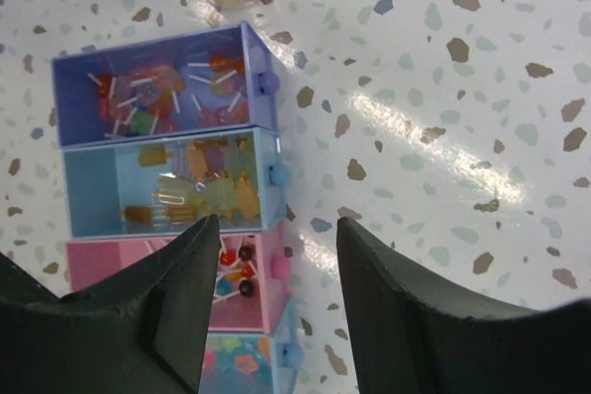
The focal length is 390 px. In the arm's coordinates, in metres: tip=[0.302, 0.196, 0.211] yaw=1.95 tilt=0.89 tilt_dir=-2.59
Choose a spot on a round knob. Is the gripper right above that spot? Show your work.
Round knob: at (269, 81)
Where the gripper would land: (327, 197)
Gap right in the image ≈ -0.041 m
Gap up in the image ≈ 0.093 m
Image right, in the arm's axes = (cos(yaw), sin(yaw)) = (cos(1.95), sin(1.95)) = (-0.370, 0.929)
Image up, in the arm's axes = (-sin(yaw), cos(yaw)) = (-0.929, -0.370)
Move = gap right * image right + gap up * image up = -0.041 * (-0.370, 0.929) + 0.093 * (-0.929, -0.370) = (-0.071, -0.072) m
Goal = tip + move = (0.302, 0.196) + (-0.071, -0.072) = (0.231, 0.124) m
Distance to move = sqrt((-0.071)^2 + (-0.072)^2) = 0.101 m
Lined up (within 0.02 m)? 0.101 >= 0.02, so no
